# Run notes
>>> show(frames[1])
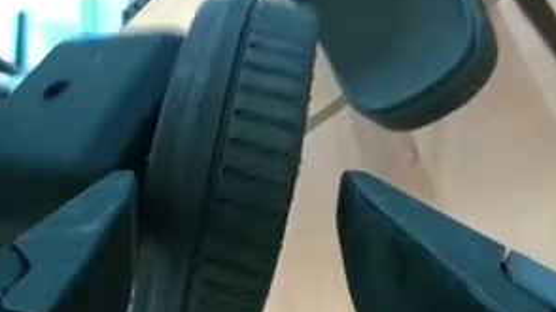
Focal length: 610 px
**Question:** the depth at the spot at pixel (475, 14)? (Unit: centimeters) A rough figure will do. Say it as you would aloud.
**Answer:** Twenty-eight centimetres.

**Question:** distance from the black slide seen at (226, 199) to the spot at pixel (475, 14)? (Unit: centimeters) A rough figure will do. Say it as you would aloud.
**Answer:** Twenty-one centimetres.

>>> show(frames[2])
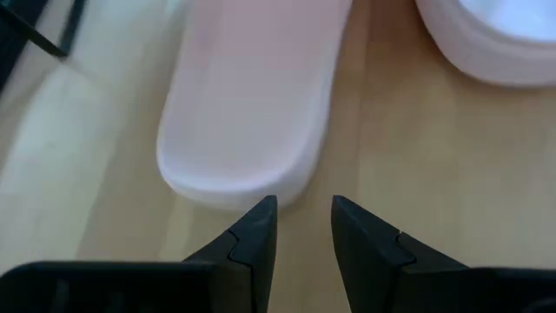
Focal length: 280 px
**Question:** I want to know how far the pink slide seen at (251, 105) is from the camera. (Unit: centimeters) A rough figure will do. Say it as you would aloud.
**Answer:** Sixteen centimetres.

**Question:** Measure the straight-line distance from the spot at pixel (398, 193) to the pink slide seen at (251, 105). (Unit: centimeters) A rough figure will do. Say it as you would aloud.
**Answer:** Nine centimetres.

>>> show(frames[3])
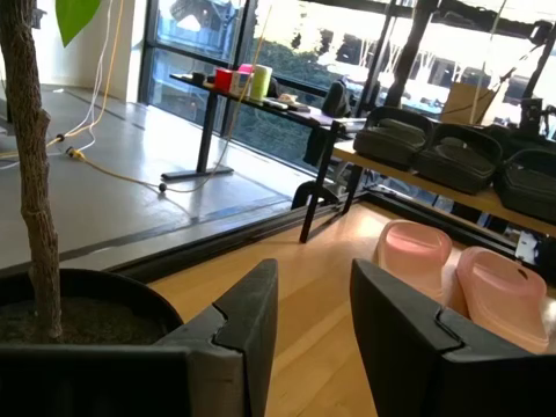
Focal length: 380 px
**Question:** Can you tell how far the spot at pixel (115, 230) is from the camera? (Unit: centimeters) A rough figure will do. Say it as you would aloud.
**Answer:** Two hundred seventeen centimetres.

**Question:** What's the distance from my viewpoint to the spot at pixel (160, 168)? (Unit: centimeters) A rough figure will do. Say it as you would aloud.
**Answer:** Three hundred twenty-three centimetres.

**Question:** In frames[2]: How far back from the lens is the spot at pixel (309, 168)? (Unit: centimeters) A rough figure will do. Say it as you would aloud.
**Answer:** Fifteen centimetres.

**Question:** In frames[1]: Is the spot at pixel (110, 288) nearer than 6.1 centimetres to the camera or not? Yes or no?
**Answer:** No.

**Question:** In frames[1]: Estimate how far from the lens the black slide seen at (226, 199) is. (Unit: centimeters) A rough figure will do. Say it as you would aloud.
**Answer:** Eleven centimetres.

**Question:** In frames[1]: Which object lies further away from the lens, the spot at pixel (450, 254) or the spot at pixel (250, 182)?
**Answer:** The spot at pixel (250, 182).

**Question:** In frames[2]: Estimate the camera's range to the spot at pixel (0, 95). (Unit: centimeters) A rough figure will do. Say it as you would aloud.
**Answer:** Twenty centimetres.

